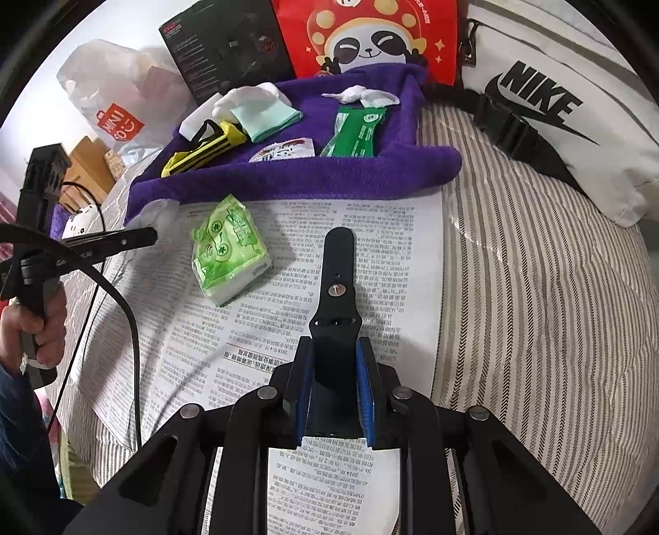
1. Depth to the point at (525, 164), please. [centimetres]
By my estimate, the point at (525, 164) is 18.5 cm from the camera.
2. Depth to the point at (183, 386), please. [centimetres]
By my estimate, the point at (183, 386) is 14.7 cm from the camera.
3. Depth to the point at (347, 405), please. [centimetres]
By my estimate, the point at (347, 405) is 11.0 cm from the camera.
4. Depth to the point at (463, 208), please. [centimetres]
By my estimate, the point at (463, 208) is 17.1 cm from the camera.
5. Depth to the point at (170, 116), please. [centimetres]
By my estimate, the point at (170, 116) is 32.8 cm from the camera.
